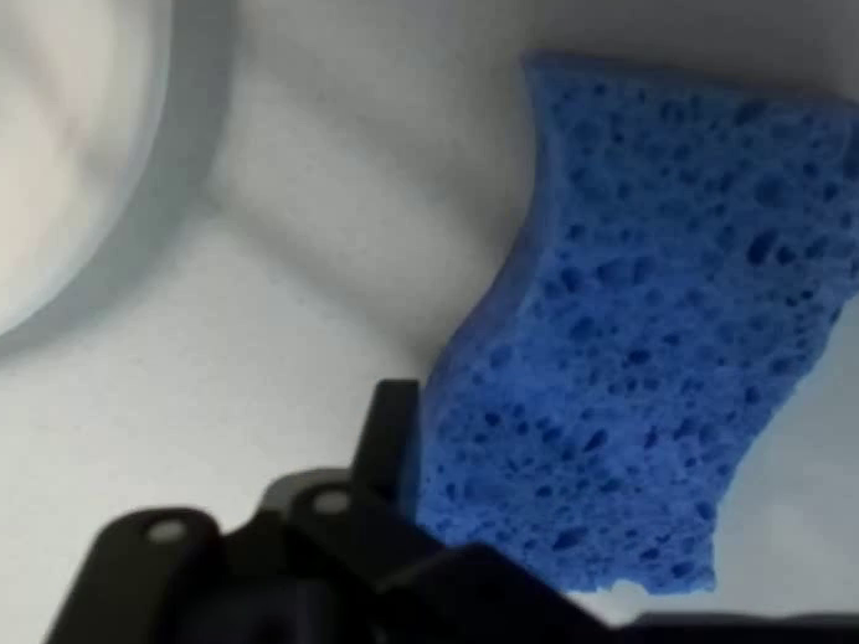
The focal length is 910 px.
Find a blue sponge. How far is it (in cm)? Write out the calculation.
Pixel: (631, 351)
Edges: (495, 279), (800, 376)
Apparent span = √((800 - 495)² + (376 - 279)²) = 320 px
Physical span ≈ 6.2 cm
Distance from the camera = focal length × physical span / apparent span = 910 × 6.2 / 320 = 17.6 cm
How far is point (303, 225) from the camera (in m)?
0.178
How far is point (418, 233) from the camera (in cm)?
18.1
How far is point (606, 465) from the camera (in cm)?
18.0
